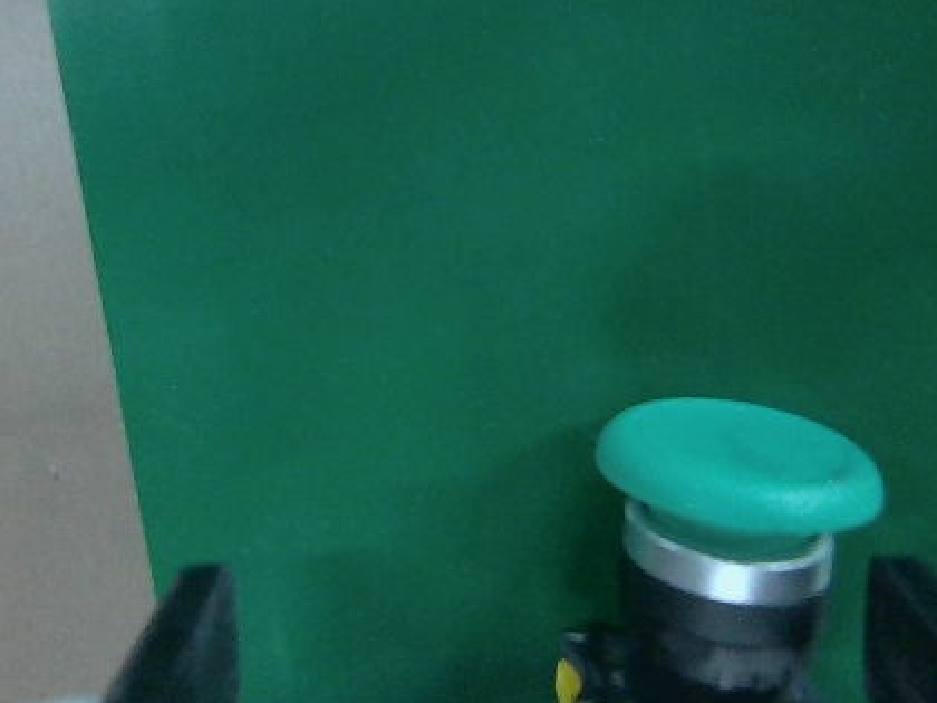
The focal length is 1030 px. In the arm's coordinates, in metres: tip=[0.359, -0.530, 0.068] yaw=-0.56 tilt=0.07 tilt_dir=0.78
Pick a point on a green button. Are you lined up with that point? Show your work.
Green button: pixel (739, 478)
Spot straight below the gripper: (547, 592)
Gap right in the picture ~ 0.024 m
Gap up in the picture ~ 0.023 m
Picture right, in the arm's axes = (cos(yaw), sin(yaw)) = (cos(-0.56), sin(-0.56)) = (0.847, -0.531)
Picture up, in the arm's axes = (-sin(yaw), cos(yaw)) = (0.531, 0.847)
Move = gap right * picture right + gap up * picture up = 0.024 * (0.847, -0.531) + 0.023 * (0.531, 0.847) = (0.033, 0.007) m
Goal = tip + move = (0.359, -0.530) + (0.033, 0.007) = (0.392, -0.523) m
Length of the move = sqrt(0.033**2 + 0.007**2) = 0.034 m
Lined up (within 0.02 m)? 0.034 >= 0.02, so no
